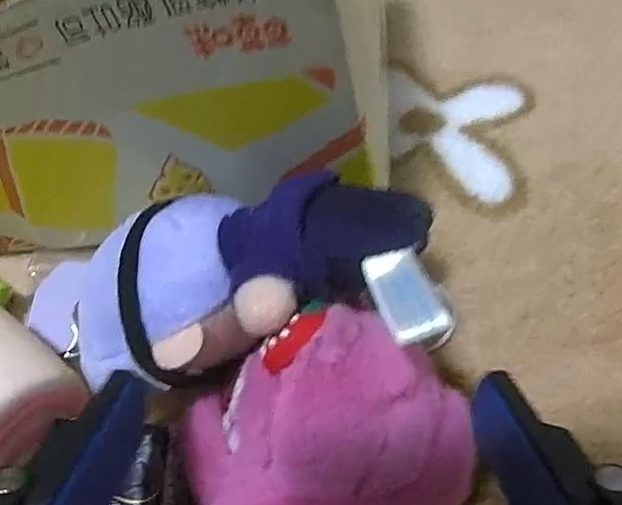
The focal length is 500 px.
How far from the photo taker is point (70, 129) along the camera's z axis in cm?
13.8

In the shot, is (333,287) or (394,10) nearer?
(333,287)

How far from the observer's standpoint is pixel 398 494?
10.1 centimetres

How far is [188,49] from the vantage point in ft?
0.367

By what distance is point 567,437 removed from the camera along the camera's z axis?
7.9 cm

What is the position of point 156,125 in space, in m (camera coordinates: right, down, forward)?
(-0.044, -0.036, 0.135)

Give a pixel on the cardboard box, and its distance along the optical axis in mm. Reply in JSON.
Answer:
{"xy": [149, 92], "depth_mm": 124}

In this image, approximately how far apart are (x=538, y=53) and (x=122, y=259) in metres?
0.200

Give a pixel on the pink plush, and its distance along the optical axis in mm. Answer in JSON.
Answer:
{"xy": [314, 498], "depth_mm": 96}

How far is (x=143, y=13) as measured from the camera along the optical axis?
0.336 feet

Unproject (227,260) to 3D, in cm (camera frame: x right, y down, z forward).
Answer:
(-2.0, 0.2, 11.9)

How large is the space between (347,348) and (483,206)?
93 mm

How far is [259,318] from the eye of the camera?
10.2 centimetres

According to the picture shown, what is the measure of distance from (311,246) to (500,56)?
160 mm

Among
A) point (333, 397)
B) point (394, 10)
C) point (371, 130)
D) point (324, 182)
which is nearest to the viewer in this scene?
point (333, 397)

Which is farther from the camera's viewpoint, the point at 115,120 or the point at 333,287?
the point at 115,120

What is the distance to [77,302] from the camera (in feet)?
0.585

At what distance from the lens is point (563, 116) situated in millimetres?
181

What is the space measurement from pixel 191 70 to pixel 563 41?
186 mm
